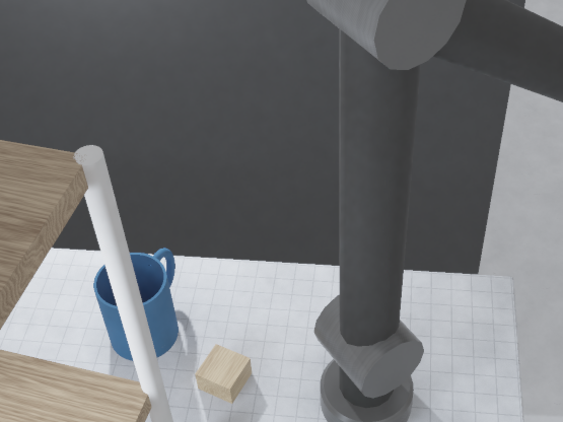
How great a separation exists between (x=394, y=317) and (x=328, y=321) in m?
0.07

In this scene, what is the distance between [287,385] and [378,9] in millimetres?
520

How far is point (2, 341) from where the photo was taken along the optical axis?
100.2 centimetres

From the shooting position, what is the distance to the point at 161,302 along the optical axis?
0.93 metres

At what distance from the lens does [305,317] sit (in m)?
1.00

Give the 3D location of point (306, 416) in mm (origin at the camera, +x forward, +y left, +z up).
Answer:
(916, -26, -213)

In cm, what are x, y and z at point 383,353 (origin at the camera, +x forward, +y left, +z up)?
(79.5, -9.2, -12.8)

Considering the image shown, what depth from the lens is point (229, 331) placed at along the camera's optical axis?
997mm

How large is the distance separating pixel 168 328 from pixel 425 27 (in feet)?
1.71

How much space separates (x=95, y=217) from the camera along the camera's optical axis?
517 millimetres

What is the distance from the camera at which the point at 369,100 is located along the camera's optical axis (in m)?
0.60

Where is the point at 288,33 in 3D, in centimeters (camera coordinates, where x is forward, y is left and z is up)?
(121.5, -1.0, 24.3)

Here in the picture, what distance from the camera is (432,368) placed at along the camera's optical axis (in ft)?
3.11

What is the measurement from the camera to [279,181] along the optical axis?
142.1 centimetres

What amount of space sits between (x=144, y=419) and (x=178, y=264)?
16.75 inches

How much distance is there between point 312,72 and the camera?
4.125 ft
